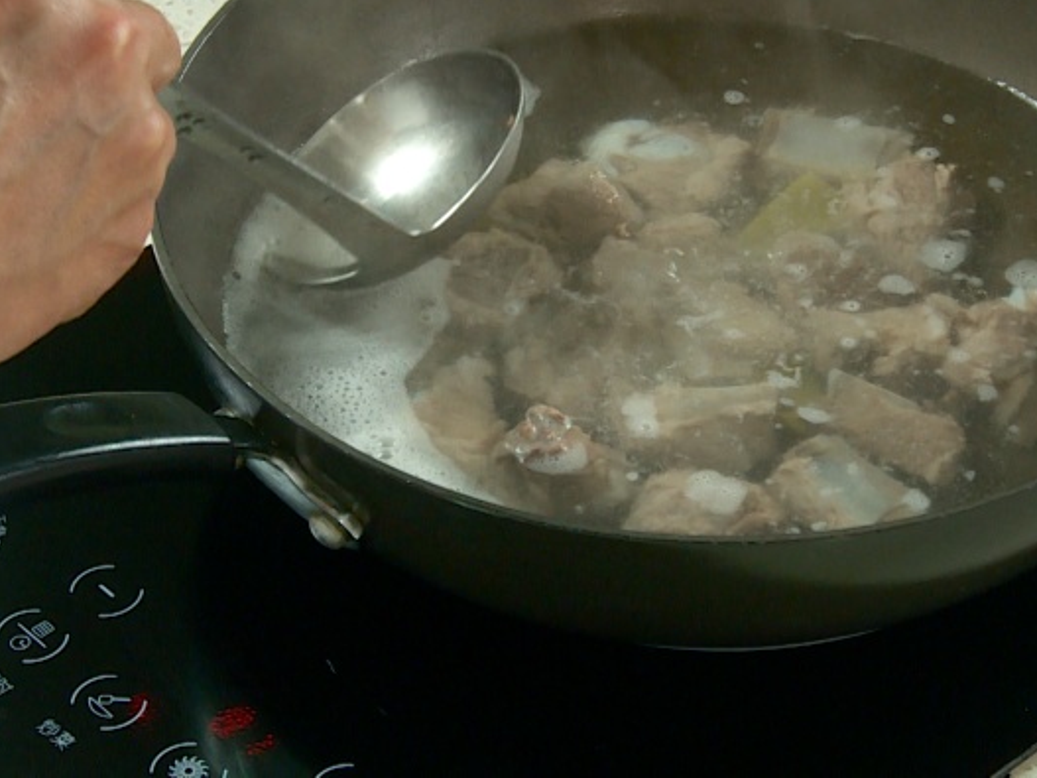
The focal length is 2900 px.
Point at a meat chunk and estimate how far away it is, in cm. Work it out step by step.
Pixel: (839, 487)
Edge pixels: (774, 473), (927, 507)
Span in the image = √((927 - 774)² + (507 - 473)²) = 157 px
Real span ≈ 3.9 cm
Distance = focal length · real span / span in the image = 2900 · 3.9 / 157 = 72.0 cm
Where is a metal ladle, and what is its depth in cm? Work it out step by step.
Pixel: (376, 168)
Edge pixels: (270, 192), (530, 109)
Span in the image = √((530 - 270)² + (192 - 109)²) = 273 px
Real span ≈ 7.7 cm
Distance = focal length · real span / span in the image = 2900 · 7.7 / 273 = 81.8 cm
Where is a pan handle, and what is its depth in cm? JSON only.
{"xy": [130, 452], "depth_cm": 63.9}
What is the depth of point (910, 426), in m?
0.734
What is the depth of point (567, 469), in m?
0.715
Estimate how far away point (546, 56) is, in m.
0.860
